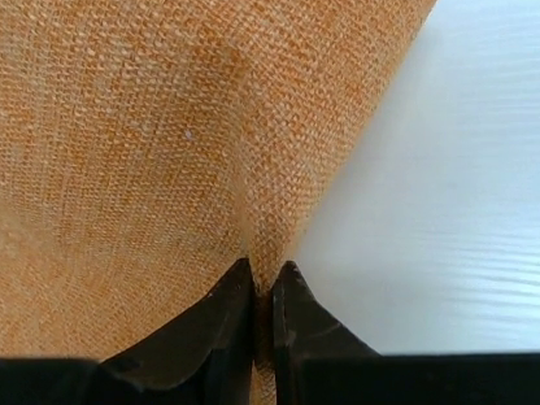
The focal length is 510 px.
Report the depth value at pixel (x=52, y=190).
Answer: Along the camera's viewing axis, pixel (x=52, y=190) is 18.1 cm out.
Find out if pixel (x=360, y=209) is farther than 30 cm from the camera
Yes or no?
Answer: No
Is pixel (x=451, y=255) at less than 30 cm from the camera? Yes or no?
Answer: Yes
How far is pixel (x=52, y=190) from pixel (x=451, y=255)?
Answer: Pixel (x=52, y=190) and pixel (x=451, y=255) sit about 14.3 cm from each other.
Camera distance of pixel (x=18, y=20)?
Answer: Along the camera's viewing axis, pixel (x=18, y=20) is 15.6 cm out.
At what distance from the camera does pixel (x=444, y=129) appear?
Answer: Looking through the camera, pixel (x=444, y=129) is about 19.4 cm away.
